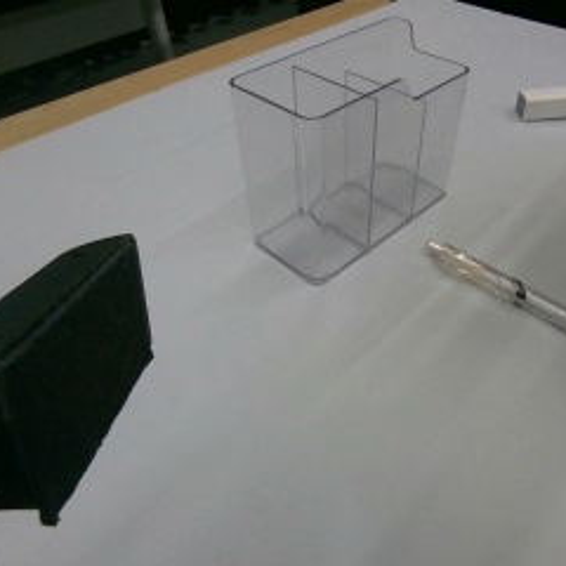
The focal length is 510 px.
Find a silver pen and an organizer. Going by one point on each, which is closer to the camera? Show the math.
Silver pen: at (461, 265), depth ≈ 29.1 cm
Organizer: at (347, 112), depth ≈ 23.2 cm
Compare the depths: 23.2 < 29.1
Closer to the camera: organizer
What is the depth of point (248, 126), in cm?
25.4
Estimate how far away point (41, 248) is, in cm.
31.8
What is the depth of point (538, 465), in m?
0.215
